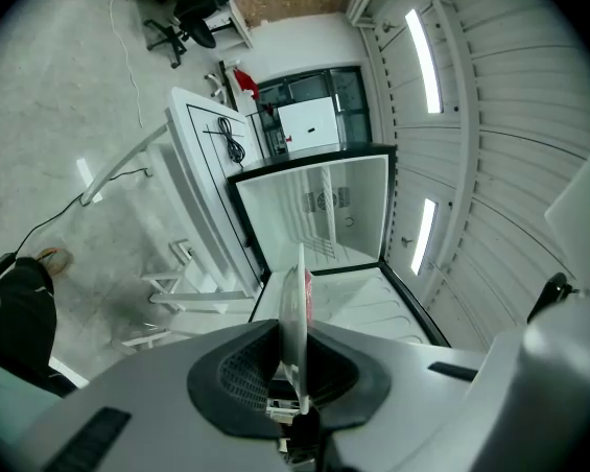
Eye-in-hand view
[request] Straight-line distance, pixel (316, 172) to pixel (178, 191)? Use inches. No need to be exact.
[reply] 20
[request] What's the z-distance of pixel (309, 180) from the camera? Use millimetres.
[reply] 600
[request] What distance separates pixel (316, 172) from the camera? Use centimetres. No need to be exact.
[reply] 58
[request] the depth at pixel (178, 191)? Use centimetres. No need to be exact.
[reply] 47
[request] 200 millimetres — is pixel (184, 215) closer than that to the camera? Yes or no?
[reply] No
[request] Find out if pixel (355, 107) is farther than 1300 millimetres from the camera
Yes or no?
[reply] Yes
